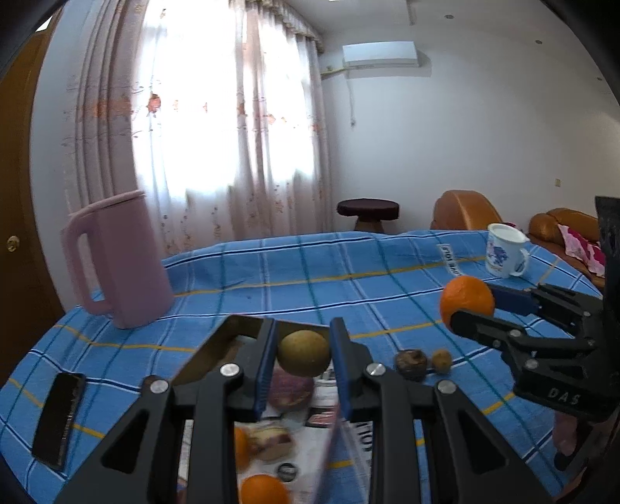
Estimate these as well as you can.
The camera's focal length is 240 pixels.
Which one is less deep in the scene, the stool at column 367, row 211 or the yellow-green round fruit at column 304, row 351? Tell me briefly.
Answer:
The yellow-green round fruit is the nearer one.
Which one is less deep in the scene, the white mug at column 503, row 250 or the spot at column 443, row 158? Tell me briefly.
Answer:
The white mug at column 503, row 250 is the nearer one.
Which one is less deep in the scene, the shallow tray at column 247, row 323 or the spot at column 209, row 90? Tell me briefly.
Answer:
The shallow tray at column 247, row 323 is the nearer one.
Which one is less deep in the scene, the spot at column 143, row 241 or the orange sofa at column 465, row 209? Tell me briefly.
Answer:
The spot at column 143, row 241 is the nearer one.
